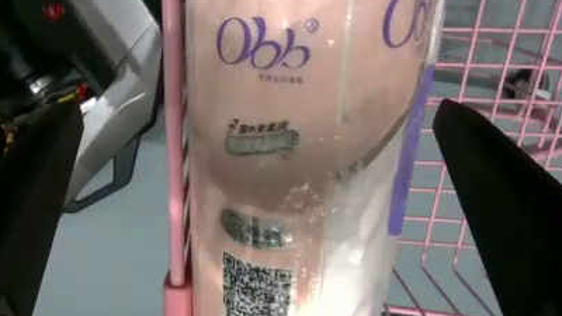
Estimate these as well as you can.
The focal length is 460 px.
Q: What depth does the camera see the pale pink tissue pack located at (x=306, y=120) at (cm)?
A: 13.8
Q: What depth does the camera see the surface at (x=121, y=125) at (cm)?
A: 71.4
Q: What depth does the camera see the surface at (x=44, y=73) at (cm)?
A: 68.7
